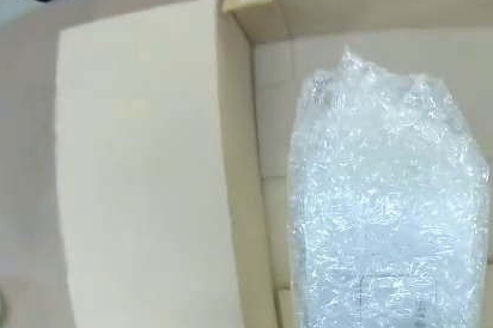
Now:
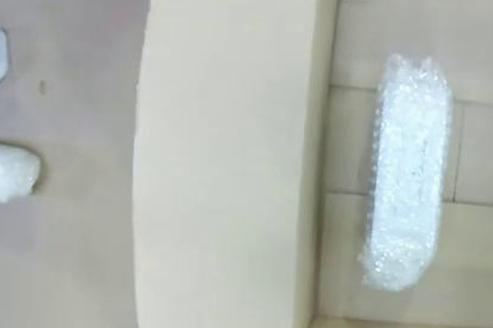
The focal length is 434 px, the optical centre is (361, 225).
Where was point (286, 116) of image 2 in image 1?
[210, 229]
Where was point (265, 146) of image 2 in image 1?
[195, 265]
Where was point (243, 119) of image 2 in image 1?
[167, 240]
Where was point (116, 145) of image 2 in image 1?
[66, 273]
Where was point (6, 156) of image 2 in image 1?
out of view
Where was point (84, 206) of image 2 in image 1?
out of view
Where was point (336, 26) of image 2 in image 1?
[256, 114]
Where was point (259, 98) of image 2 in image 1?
[178, 215]
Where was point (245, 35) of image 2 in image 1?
[153, 150]
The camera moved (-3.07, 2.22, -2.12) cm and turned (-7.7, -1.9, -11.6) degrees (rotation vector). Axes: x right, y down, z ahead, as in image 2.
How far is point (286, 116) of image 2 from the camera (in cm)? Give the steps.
In image 1: (210, 229)
Lens distortion: too large to triangulate
Depth ≈ 28.2 cm
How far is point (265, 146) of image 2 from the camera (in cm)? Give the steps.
In image 1: (195, 265)
Lens distortion: too large to triangulate
Depth ≈ 28.4 cm
